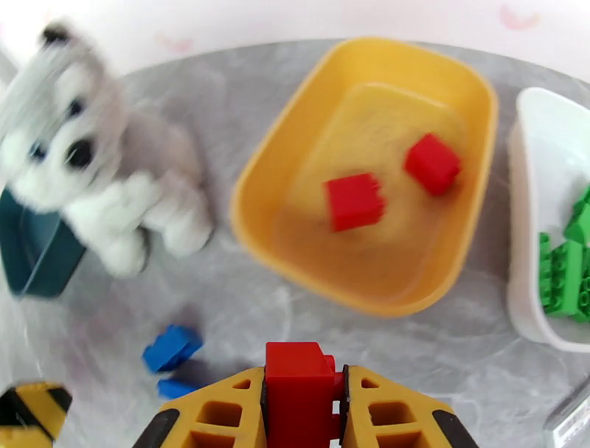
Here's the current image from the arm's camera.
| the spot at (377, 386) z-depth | 8 cm |
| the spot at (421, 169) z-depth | 24 cm |
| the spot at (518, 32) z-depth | 27 cm |
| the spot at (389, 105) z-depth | 30 cm |
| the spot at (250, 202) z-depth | 23 cm |
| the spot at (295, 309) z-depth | 25 cm |
